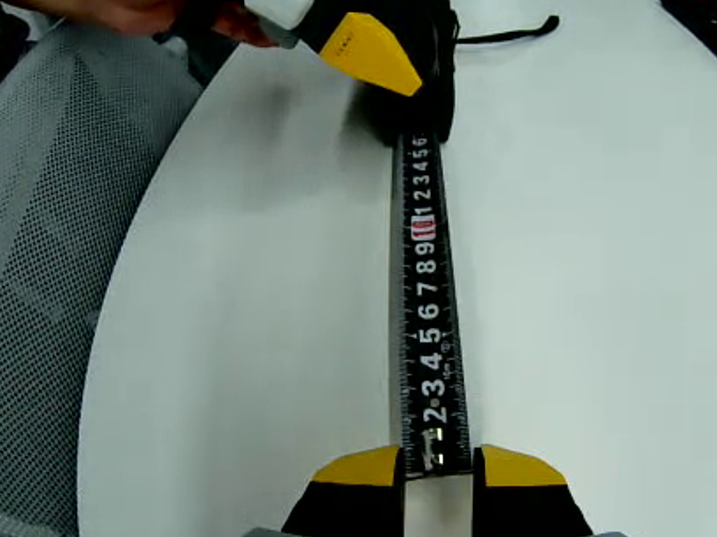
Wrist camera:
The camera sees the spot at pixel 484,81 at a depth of 226 millimetres.
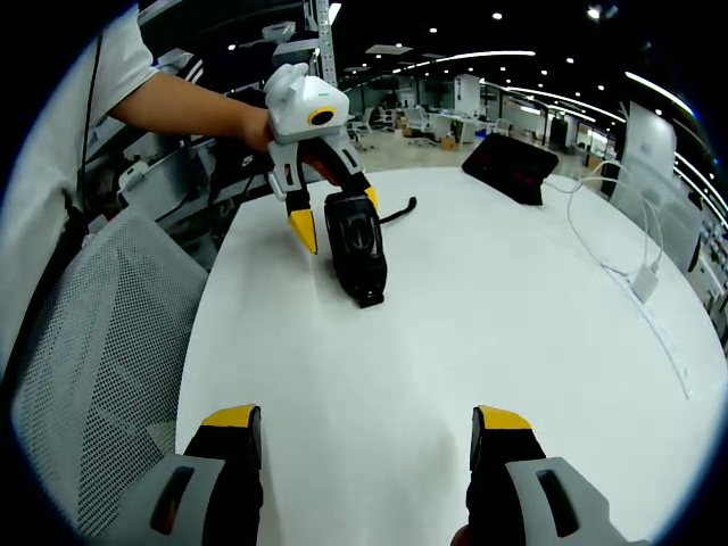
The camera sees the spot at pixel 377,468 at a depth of 122 millimetres.
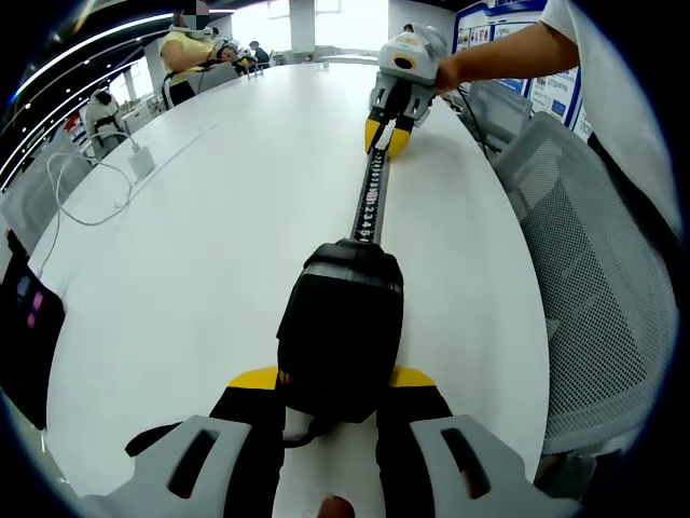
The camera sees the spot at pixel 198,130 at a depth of 407 millimetres.
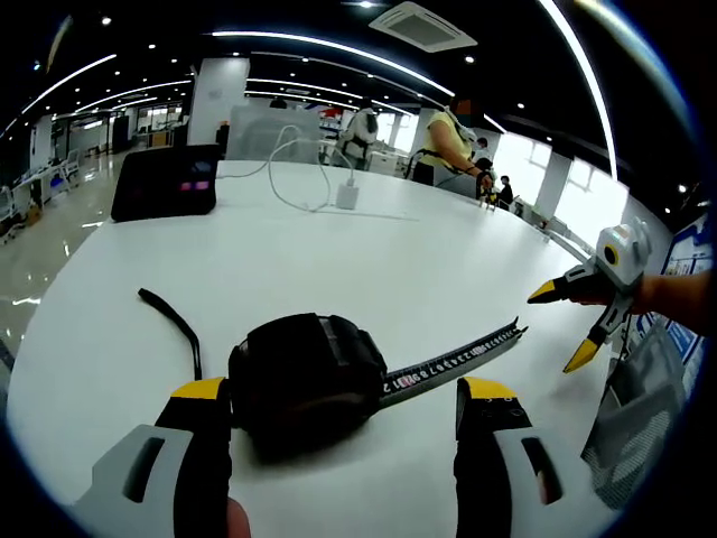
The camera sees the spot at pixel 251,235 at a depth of 341 millimetres.
